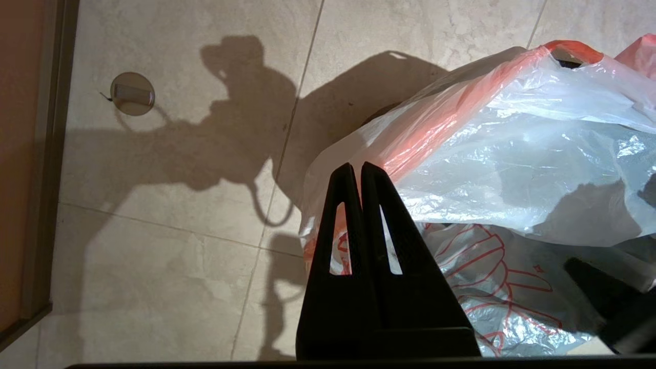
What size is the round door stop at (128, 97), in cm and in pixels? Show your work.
True size ≈ 6.0 cm
Edge pixels: (118, 108), (147, 79)
Size in pixels = sqrt((147 - 118)^2 + (108 - 79)^2) = 41 px
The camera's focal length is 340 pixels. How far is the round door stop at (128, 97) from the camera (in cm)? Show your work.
Distance = focal length * true size / size in pixels = 340 * 6.0 / 41 = 49.8 cm
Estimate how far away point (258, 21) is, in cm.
46.5
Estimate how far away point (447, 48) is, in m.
0.490
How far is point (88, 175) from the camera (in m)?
0.495
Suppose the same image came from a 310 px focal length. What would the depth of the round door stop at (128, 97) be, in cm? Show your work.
Distance = focal length * true size / size in pixels = 310 * 6.0 / 41 = 45.4 cm
